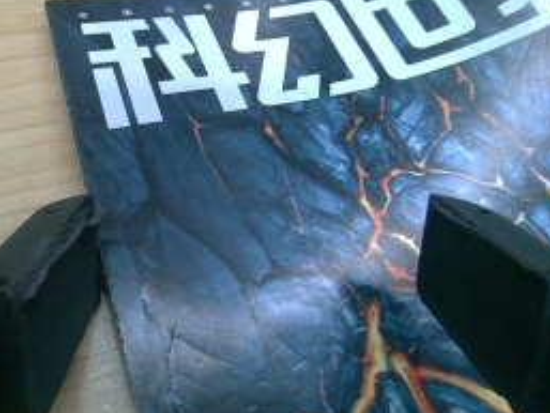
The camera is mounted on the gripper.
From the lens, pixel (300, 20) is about 156 millimetres away.
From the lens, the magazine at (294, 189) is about 107 millimetres away.
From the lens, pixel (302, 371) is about 88 millimetres away.
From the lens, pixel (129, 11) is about 138 millimetres away.
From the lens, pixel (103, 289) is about 87 millimetres away.
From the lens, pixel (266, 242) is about 98 millimetres away.
